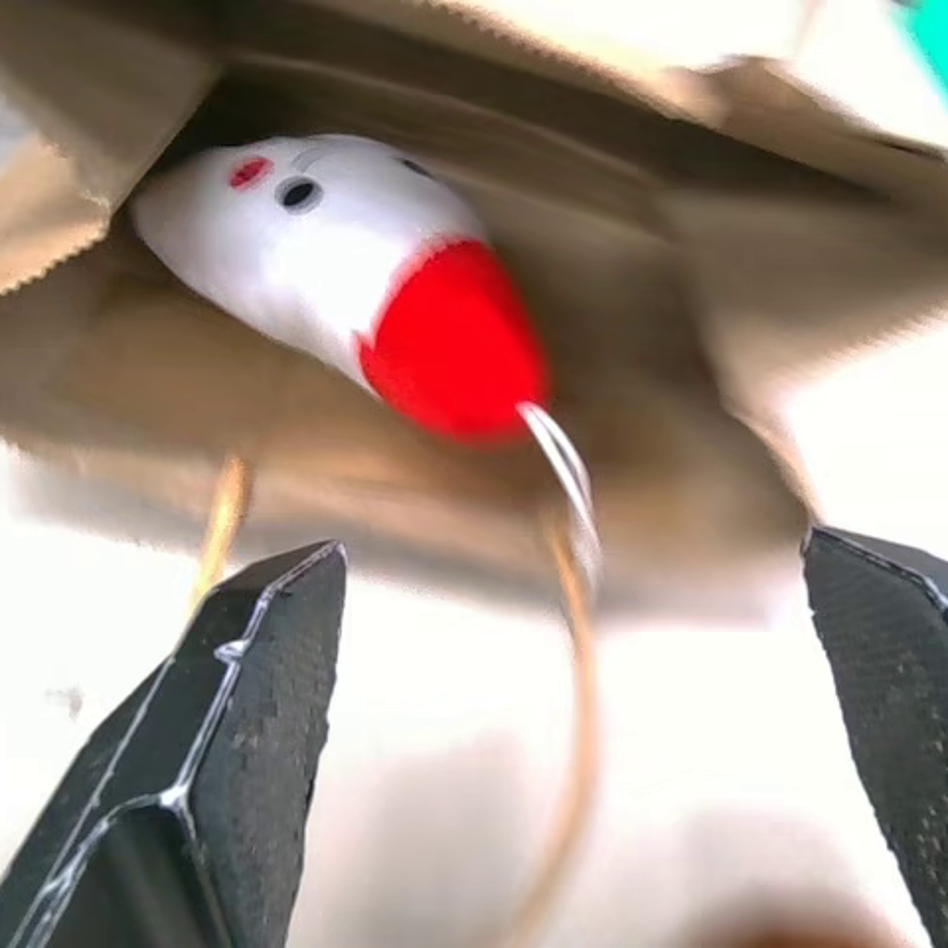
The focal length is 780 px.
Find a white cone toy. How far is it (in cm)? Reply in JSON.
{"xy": [344, 269], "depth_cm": 15.0}
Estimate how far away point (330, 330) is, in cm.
15.2
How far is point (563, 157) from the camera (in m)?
0.207
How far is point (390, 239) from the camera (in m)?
0.150
